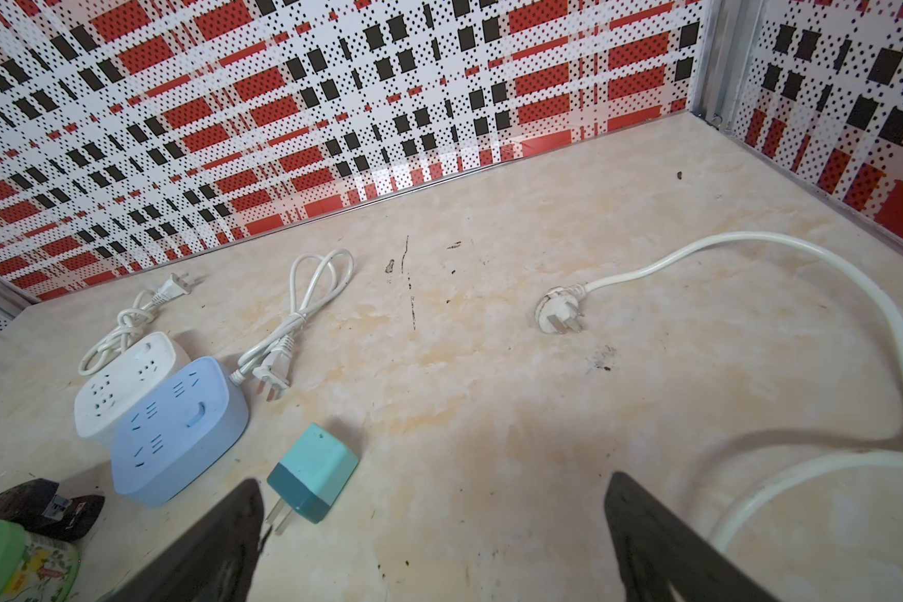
(1) If pixel size alone were used to judge real size, would that method underestimate or overestimate the teal plug relative to the white power strip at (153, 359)?
Solution: Overestimate.
(2) Suppose an object were set at the exact midpoint of the teal plug and the white power strip. Would it show up left of the teal plug in the image?
Solution: Yes.
(3) If this photo were flipped vertically, which side would the teal plug be on, left or right?
Solution: Left.
(4) For a time-of-flight sensor at the lens, would the teal plug or the white power strip return its echo earlier? Answer the teal plug or the white power strip.
Solution: The teal plug.
(5) If you pull the white power strip toward the centre of the photo, on which side of it are you, right or left?
Solution: Right.
